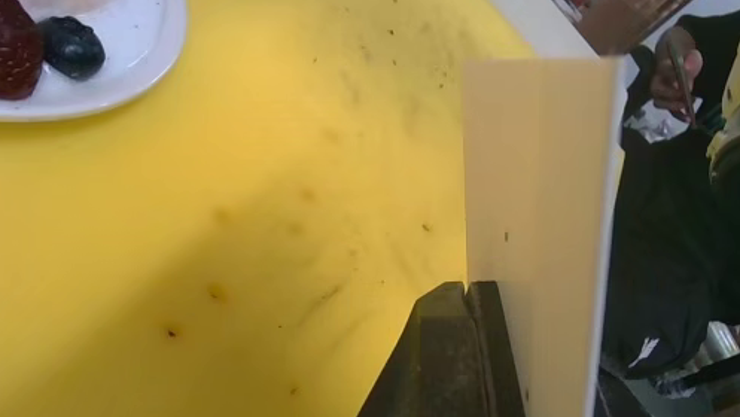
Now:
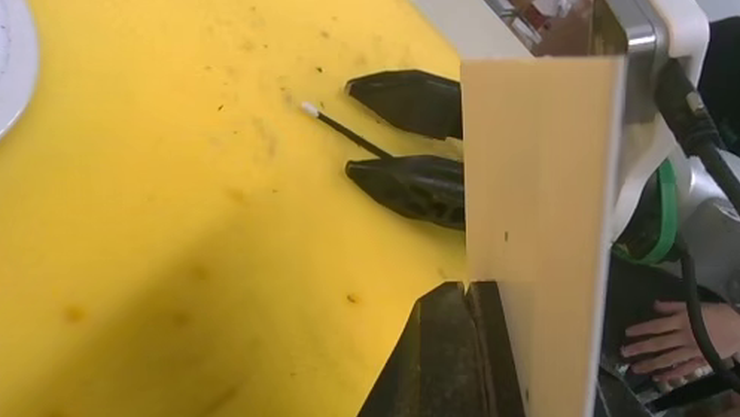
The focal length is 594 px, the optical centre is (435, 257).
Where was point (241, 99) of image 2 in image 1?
[330, 54]
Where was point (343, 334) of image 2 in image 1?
[419, 256]
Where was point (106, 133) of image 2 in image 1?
[230, 76]
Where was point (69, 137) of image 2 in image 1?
[204, 77]
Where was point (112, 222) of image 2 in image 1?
[241, 147]
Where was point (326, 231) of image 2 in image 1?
[403, 171]
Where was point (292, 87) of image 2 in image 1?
[370, 46]
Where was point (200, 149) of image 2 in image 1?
[300, 94]
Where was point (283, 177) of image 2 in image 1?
[366, 123]
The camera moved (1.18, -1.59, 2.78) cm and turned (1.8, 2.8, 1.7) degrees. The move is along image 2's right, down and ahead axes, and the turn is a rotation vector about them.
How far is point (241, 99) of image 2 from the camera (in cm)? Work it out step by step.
Same point in image 1: (330, 54)
Lens distortion: small
Corrected for the turn = (330, 54) rotated by (-1.8, -2.8, -1.7) degrees = (295, 76)
Parallax in x = 295 - 241 = 54 px
Pixels from centre = 295 - 435 = -140 px
Depth = (focal length * move right - pixels from centre * move ahead) / parallax = (594 * 1.18 - (-140) * 2.78) / 54 = (700.92 - (-389.2)) / 54 = 1090.12 / 54 = 20.2 cm
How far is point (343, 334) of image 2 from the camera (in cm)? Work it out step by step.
Same point in image 1: (419, 256)
Lens distortion: small
Corrected for the turn = (419, 256) rotated by (-1.8, -2.8, -1.7) degrees = (390, 276)
Parallax in y = 276 - 334 = -58 px
Pixels from centre = 276 - 257 = 19 px
Depth = (focal length * move down - pixels from centre * move ahead) / parallax = (594 * (-1.59) - 19 * 2.78) / (-58) = (-944.46 - 52.82) / (-58) = -997.28 / (-58) = 17.2 cm
